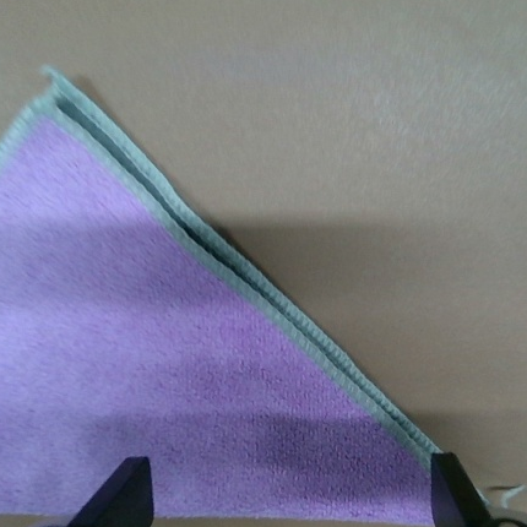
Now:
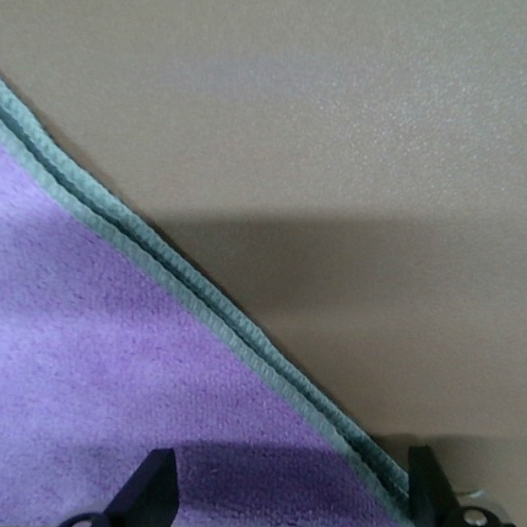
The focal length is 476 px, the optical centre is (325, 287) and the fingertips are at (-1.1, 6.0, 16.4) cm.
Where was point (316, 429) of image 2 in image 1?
[363, 407]
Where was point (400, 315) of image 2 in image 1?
[421, 306]
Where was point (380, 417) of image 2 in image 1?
[413, 396]
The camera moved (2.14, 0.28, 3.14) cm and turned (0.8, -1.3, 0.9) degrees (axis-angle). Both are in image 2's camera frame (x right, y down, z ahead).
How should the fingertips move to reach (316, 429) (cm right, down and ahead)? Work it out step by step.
Match in image 1: (363, 407)
Lens distortion: small
Without the rotation = (363, 407) rotated by (-0.8, 1.3, -0.9) degrees = (376, 414)
Disparity in x = 376 - 316 = 60 px
Pixels from centre = 376 - 325 = 51 px
Depth = (focal length * move right - pixels from centre * move ahead) / disparity = (476 * 2.14 - 51 * 3.14) / 60 = (1018.64 - 160.14) / 60 = 858.5 / 60 = 14.3 cm
Right of the camera = (x - centre x) * depth / focal length = (316 - 325) * 14.3 / 476 = -0.3 cm
Down from the camera = (y - centre y) * depth / focal length = (429 - 287) * 14.3 / 476 = 4.3 cm
Offset = (right, down, depth) - fingertips = (-0.3, 4.3, 14.3) - (-1.1, 6.0, 16.4) = (0.8, -1.7, -2.1) cm
Between the fingers? no
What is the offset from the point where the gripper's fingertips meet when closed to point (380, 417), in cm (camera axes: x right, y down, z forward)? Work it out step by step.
Match in image 1: (413, 396)
Lens distortion: small
Without the rotation = (413, 396) rotated by (-0.8, 1.3, -0.9) degrees = (426, 402)
Disparity in x = 426 - 380 = 46 px
Pixels from centre = 426 - 325 = 101 px
Depth = (focal length * move right - pixels from centre * move ahead) / disparity = (476 * 2.14 - 101 * 3.14) / 46 = (1018.64 - 317.14) / 46 = 701.5 / 46 = 15.2 cm
Right of the camera = (x - centre x) * depth / focal length = (380 - 325) * 15.2 / 476 = 1.8 cm
Down from the camera = (y - centre y) * depth / focal length = (417 - 287) * 15.2 / 476 = 4.2 cm
Offset = (right, down, depth) - fingertips = (1.8, 4.2, 15.2) - (-1.1, 6.0, 16.4) = (2.9, -1.8, -1.2) cm
Between the fingers? no
